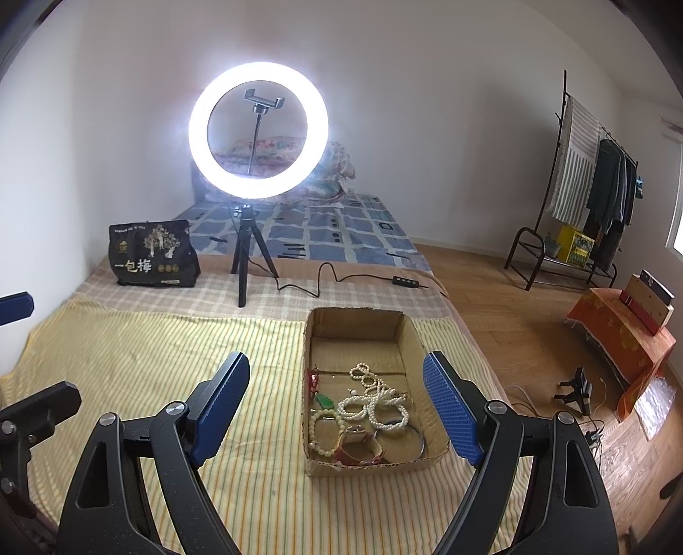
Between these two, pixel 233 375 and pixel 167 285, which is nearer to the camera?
pixel 233 375

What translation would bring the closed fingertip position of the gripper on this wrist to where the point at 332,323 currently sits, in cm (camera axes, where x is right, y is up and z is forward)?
(-0.7, -3.1, 31.5)

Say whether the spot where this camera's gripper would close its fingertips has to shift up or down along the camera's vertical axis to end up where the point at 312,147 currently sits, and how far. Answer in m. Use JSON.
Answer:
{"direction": "up", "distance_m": 0.271}

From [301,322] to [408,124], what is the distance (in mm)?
1539

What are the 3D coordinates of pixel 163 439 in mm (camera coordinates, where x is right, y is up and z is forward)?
(-51, -46, 55)

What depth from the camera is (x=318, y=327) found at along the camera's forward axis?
0.446m

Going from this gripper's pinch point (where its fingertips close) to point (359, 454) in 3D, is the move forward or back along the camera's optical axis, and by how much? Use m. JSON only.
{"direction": "forward", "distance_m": 0.145}

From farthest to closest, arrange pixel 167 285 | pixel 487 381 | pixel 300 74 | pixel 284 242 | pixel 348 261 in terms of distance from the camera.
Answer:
pixel 284 242
pixel 348 261
pixel 167 285
pixel 487 381
pixel 300 74

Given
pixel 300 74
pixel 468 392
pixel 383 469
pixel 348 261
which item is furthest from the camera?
pixel 348 261

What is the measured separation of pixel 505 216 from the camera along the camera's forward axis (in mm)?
1757

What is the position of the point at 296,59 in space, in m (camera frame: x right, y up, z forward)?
(-0.243, 1.389, 1.168)

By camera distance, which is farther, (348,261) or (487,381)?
(348,261)

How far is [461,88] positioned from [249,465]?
2058 millimetres

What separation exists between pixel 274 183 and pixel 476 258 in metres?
1.827

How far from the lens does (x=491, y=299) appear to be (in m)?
1.327

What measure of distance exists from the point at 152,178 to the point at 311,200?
2.446ft

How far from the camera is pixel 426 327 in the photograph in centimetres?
50.9

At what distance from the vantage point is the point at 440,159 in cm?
154.8

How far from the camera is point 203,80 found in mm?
865

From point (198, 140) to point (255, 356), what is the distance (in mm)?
403

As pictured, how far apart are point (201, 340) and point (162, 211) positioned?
77.4 centimetres

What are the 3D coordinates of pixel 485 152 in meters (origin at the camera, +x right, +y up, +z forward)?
(1.072, 0.942, 1.493)

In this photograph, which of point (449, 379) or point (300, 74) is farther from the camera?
point (300, 74)

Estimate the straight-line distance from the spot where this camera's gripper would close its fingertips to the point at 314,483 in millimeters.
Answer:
228

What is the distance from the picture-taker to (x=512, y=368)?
864 millimetres

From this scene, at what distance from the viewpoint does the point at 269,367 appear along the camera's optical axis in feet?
1.268

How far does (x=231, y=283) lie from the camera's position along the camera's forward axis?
57.5 cm
